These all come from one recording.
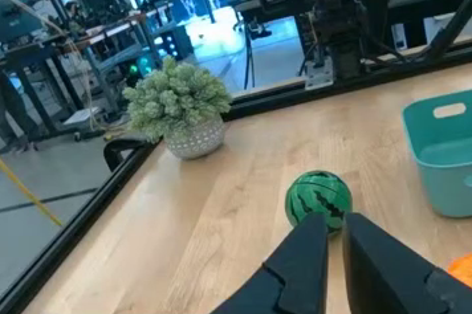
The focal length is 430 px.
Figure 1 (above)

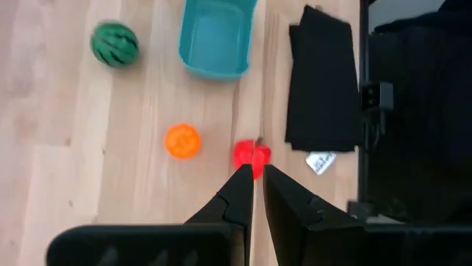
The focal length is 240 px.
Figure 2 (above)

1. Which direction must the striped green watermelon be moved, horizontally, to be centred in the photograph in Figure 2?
Right.
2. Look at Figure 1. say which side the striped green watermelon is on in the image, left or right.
Right.
